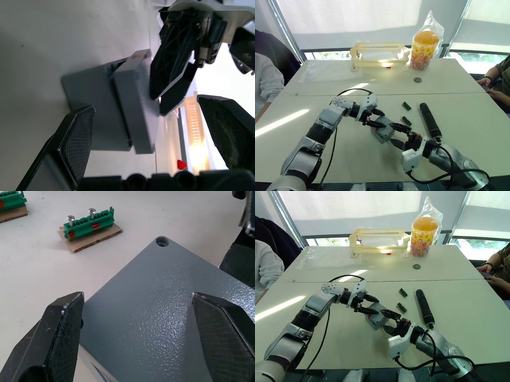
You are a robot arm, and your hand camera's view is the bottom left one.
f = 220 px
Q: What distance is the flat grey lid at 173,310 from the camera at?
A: approximately 10.3 centimetres
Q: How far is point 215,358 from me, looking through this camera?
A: approximately 7.8 centimetres
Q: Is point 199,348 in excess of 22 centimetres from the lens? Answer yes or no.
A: no
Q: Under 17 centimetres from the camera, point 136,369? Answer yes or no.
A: yes
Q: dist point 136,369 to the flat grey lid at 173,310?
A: approximately 3.1 centimetres
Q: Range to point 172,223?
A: approximately 22.4 centimetres
